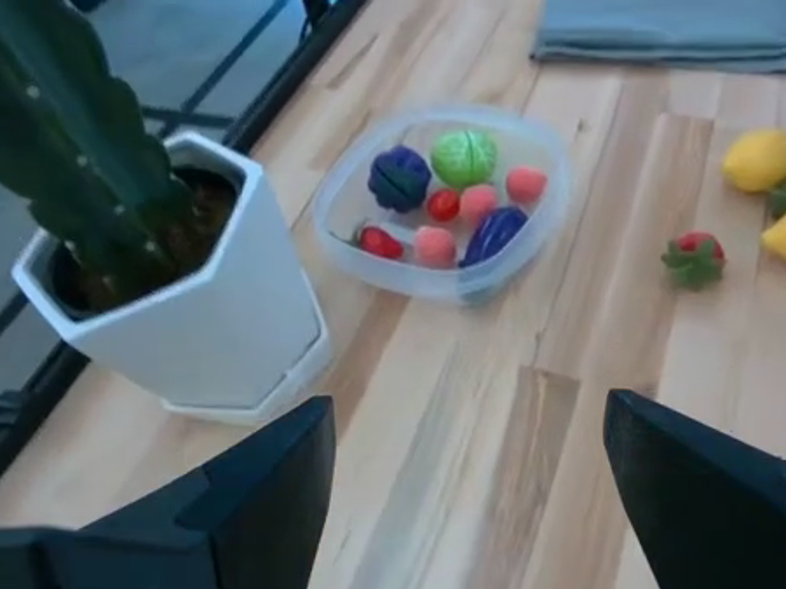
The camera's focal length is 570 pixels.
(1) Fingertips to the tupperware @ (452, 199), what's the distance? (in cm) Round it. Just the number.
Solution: 33
